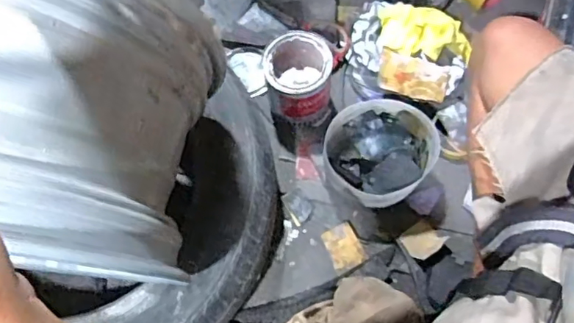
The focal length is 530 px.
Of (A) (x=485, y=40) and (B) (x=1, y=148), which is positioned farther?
(A) (x=485, y=40)

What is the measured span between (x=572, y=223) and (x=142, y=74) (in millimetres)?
406

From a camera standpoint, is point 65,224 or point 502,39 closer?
point 65,224

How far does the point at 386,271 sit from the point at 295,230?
153 mm

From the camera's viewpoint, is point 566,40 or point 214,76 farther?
point 566,40

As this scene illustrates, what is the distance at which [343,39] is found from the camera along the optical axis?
2.993 ft

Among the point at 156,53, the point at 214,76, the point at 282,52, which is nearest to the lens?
the point at 156,53

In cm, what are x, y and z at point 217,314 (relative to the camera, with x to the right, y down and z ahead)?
(-8.7, 19.1, 66.8)

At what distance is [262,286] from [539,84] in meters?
0.479

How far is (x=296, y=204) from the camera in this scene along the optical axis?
852 millimetres

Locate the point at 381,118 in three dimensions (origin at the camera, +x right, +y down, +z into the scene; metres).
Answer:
(0.152, -0.069, 0.838)

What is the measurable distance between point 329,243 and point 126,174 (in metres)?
0.430

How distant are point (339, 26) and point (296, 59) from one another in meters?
0.114

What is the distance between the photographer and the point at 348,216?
0.835 metres

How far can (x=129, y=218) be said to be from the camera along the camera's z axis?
0.433 metres

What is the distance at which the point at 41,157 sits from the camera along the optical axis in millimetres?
400

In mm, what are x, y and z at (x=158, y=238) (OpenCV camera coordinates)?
(-112, 68, 471)

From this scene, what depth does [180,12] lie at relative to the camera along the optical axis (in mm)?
484

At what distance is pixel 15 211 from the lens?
0.362 metres

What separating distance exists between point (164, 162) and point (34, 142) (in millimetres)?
134

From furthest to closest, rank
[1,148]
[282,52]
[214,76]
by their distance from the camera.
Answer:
1. [282,52]
2. [214,76]
3. [1,148]

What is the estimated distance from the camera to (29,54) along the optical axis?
39.8cm

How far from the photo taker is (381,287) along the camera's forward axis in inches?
29.55
